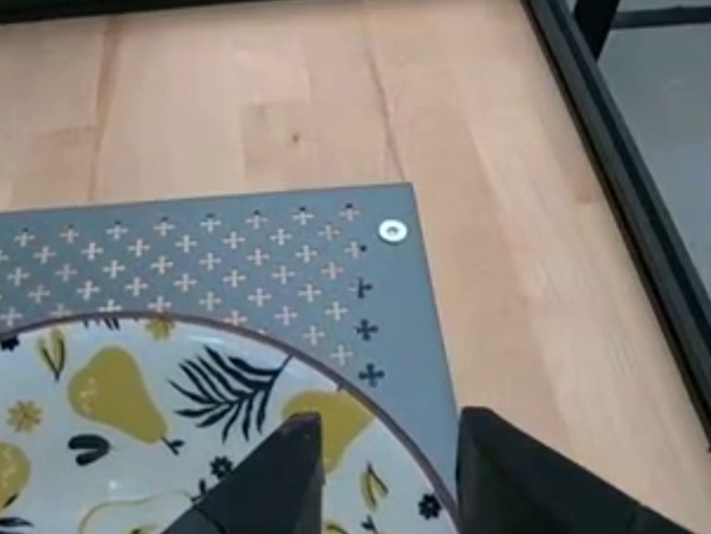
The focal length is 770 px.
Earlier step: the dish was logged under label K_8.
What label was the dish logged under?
K_8
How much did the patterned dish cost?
Can't tell from the photo.
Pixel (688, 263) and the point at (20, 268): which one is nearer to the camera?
the point at (20, 268)
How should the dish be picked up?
Grip it gently by the rim and keep it level, as it may be breakable.
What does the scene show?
A round, glossy dish with a pear and leaf pattern sits on a grey sheet with cross-shaped cutouts. The sheet lies on a light wooden surface with a dark frame along its edge. Two dark gripper fingers reach in from the bottom.
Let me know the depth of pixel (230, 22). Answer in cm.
54.7 centimeters
